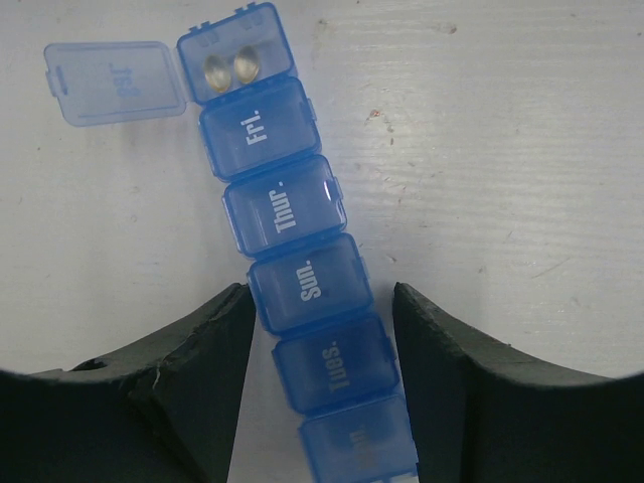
The point at x=76, y=273 and the point at x=531, y=143 differ in depth, and the closer of them is the point at x=531, y=143.
The point at x=324, y=433 lies at a distance from the point at x=445, y=209 of about 9.1 cm.
The point at x=584, y=295 and the point at x=531, y=143 are 6.0 cm apart.
